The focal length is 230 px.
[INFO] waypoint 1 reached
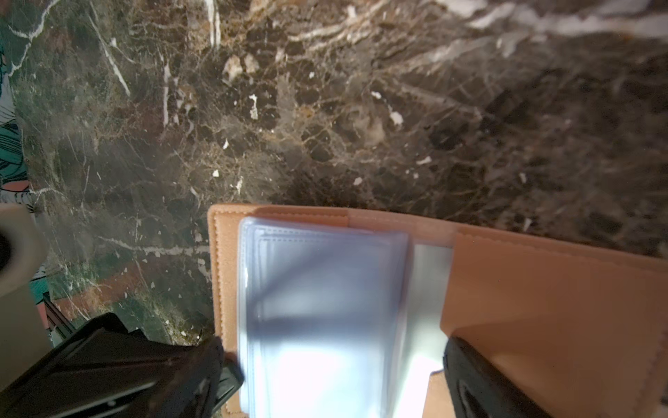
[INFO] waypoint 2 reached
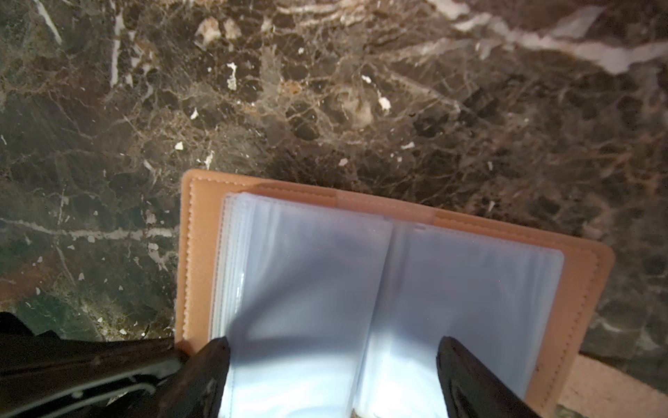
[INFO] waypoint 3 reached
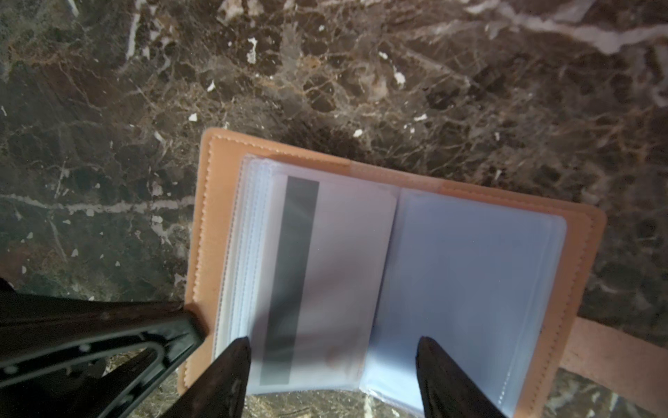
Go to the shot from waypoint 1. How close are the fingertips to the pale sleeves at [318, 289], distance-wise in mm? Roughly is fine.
23 mm
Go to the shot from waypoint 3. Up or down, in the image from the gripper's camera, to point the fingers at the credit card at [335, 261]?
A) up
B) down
A
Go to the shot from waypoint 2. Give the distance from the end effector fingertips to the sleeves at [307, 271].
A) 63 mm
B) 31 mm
B
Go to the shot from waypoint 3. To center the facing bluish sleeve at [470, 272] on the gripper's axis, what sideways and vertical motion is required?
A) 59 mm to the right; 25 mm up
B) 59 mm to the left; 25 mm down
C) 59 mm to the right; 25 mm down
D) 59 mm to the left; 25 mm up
A
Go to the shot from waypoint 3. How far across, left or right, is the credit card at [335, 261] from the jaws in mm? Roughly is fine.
3 mm to the right
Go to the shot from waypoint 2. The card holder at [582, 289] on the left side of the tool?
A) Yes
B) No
B
